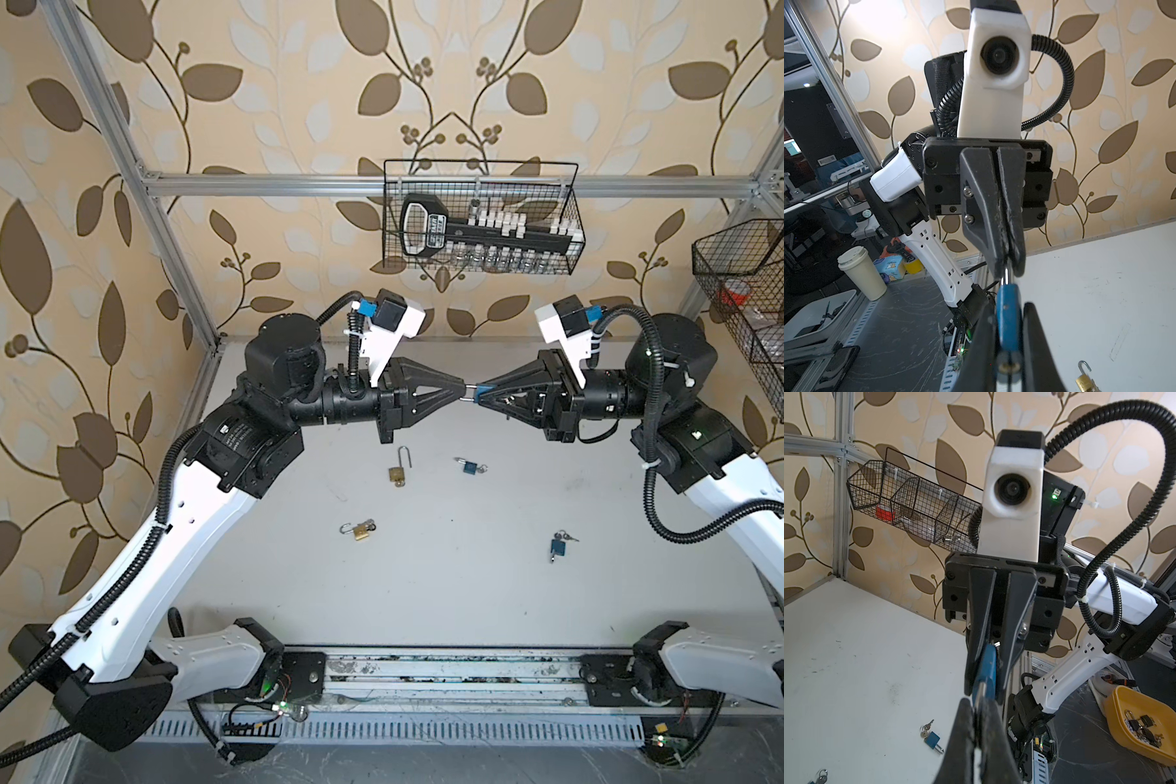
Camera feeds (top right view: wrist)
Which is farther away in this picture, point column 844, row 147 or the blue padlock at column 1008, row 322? point column 844, row 147
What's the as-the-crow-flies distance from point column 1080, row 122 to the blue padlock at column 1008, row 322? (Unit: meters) 0.686
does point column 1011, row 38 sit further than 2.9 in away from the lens Yes.
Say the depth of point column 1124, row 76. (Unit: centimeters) 57.0
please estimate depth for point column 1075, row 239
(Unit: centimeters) 81.8
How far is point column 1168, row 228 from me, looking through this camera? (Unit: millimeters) 644
